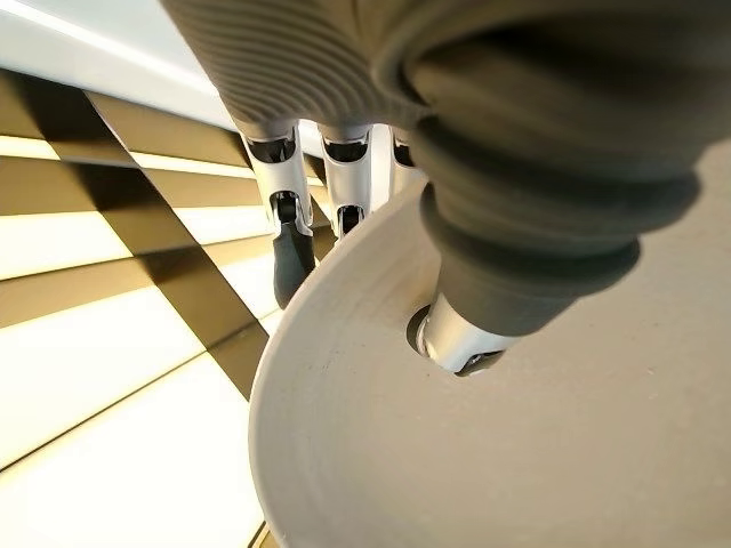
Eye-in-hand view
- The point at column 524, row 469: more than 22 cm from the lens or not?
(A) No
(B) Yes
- (A)
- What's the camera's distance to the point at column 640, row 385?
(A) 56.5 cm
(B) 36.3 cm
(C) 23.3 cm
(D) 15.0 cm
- (D)
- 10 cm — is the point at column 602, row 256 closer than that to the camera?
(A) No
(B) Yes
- (B)
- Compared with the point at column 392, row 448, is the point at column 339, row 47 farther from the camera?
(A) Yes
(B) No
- (B)
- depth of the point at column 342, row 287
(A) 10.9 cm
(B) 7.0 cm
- (A)
